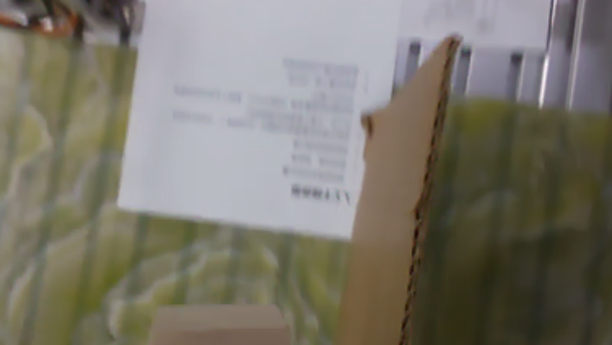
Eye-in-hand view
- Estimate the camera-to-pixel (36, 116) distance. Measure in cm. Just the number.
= 59.3
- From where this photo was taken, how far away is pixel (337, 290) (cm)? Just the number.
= 59.4
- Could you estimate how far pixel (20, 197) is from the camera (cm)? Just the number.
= 59.0
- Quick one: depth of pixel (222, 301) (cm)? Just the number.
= 59.1
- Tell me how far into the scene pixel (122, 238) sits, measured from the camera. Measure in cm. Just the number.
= 59.1
